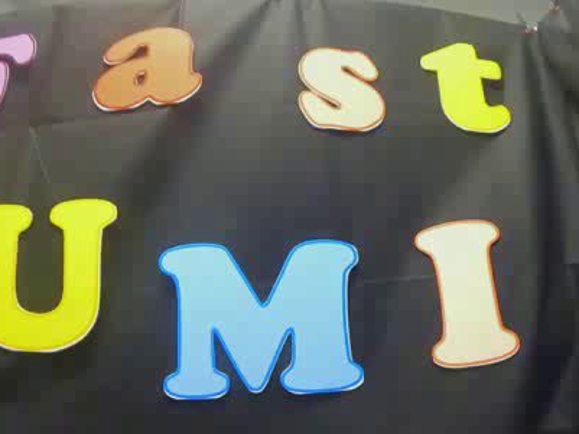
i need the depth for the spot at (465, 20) 108.9cm
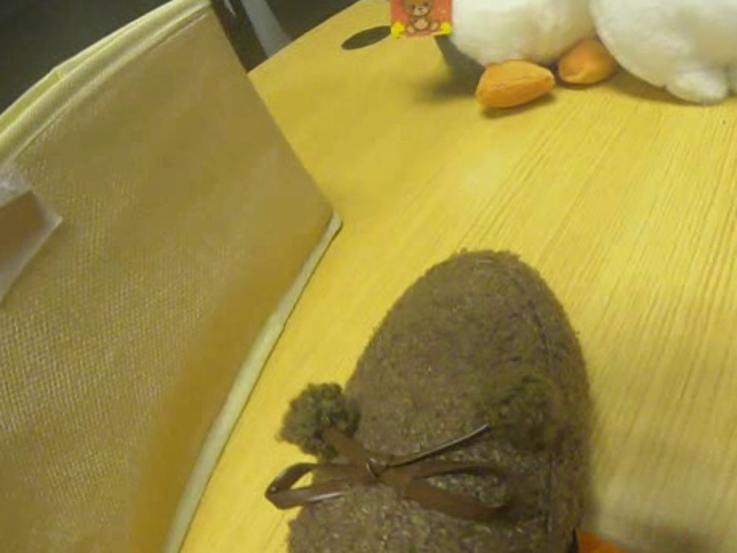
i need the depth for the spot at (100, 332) 19.4cm
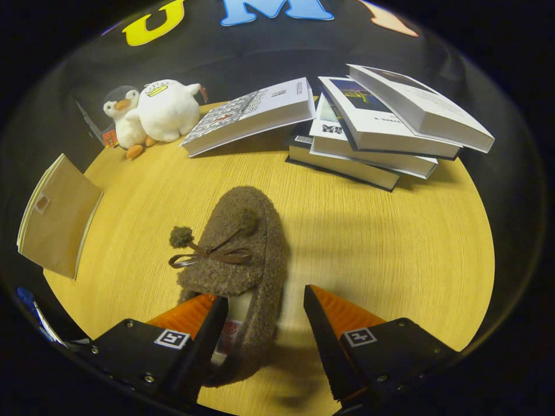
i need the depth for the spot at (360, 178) 26.2cm
